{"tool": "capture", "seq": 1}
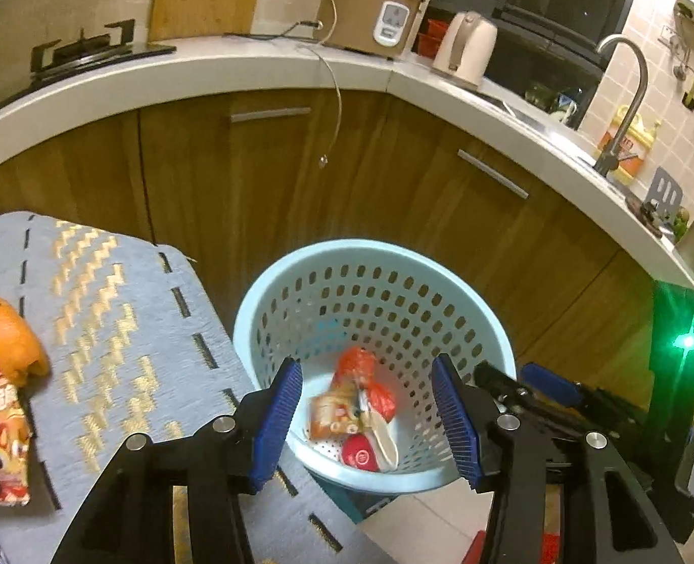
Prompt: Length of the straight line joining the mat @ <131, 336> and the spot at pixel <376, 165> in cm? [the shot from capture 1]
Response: ~60 cm

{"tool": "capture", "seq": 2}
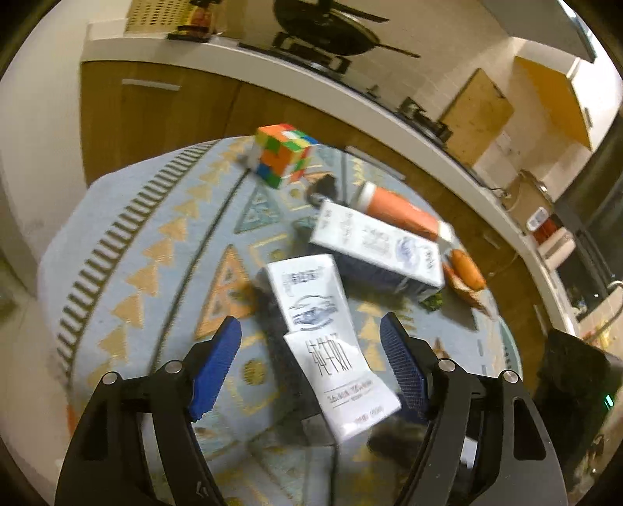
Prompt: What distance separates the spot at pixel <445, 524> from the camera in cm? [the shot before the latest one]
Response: ~39 cm

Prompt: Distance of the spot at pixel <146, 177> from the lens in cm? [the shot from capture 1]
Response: ~34 cm

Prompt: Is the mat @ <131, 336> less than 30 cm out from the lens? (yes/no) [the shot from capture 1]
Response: Yes

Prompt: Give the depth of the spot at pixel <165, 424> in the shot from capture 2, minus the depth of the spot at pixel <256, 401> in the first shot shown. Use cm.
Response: -5 cm

